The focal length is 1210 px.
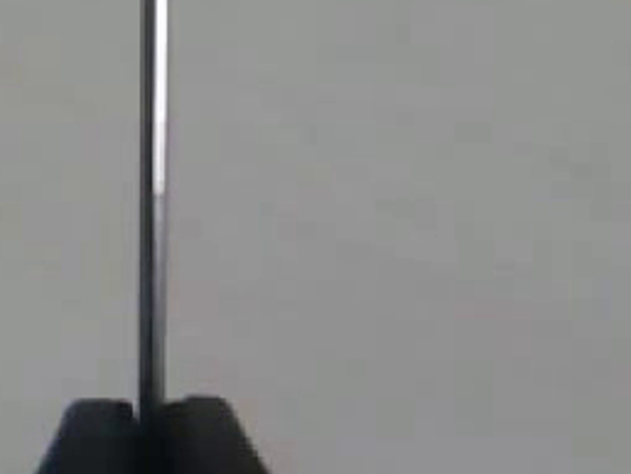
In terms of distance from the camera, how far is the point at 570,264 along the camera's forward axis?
256mm

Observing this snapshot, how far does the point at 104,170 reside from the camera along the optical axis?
0.255 m

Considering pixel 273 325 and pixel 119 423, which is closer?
pixel 119 423

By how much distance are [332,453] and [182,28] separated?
0.311 feet

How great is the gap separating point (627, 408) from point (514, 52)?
0.075 metres

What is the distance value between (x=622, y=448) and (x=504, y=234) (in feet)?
0.159

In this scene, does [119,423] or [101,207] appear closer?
[119,423]

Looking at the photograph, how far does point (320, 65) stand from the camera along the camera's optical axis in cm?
25.2

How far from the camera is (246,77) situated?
0.829 ft

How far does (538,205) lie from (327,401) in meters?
0.059

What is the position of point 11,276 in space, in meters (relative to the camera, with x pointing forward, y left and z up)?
(0.258, 0.066, -0.009)

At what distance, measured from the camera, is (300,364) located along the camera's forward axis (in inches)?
10.21

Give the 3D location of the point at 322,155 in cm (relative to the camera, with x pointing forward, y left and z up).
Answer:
(25.4, -0.2, 1.7)

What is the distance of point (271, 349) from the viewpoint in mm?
259

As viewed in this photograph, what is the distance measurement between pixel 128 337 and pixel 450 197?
0.074m

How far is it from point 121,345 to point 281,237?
4.2 cm

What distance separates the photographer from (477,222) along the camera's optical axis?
0.838ft

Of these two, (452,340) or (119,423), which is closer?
(119,423)

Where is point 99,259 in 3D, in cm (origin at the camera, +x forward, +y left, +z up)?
(25.7, 4.6, -0.5)

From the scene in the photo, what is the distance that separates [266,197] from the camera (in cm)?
25.5

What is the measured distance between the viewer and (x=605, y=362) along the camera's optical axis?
0.258 metres
